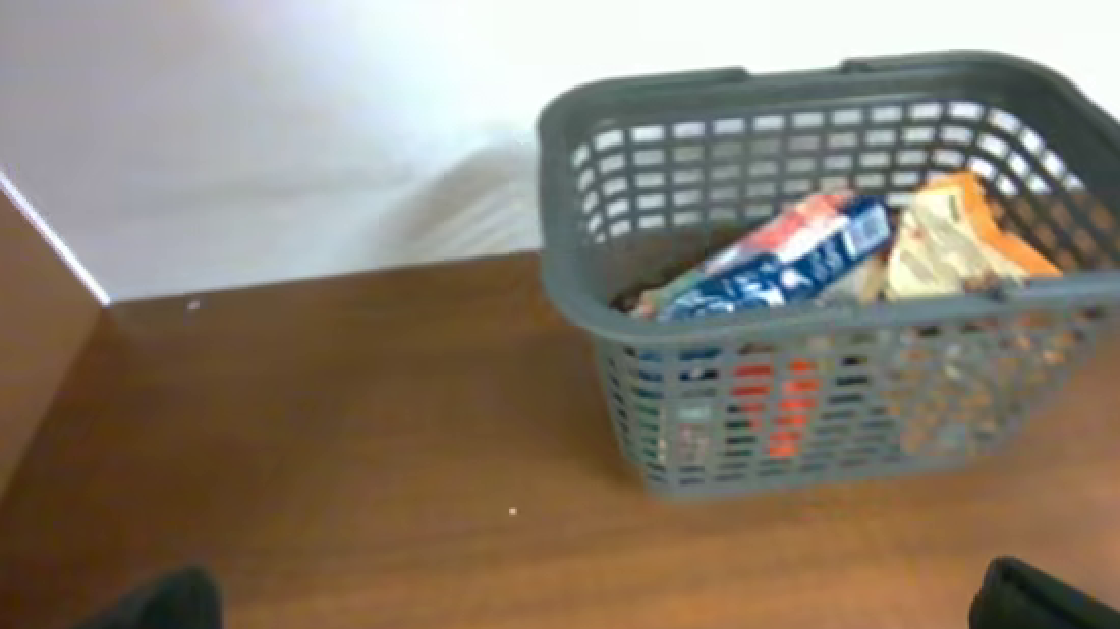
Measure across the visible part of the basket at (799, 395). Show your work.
Physical span ≈ 35.8 cm
Opposite edges: (867, 62), (910, 471)
Span in pixels = √((910 − 867)² + (471 − 62)²) = 411 px
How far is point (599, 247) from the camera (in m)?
0.63
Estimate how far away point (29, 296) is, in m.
0.69
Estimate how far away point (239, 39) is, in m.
0.61
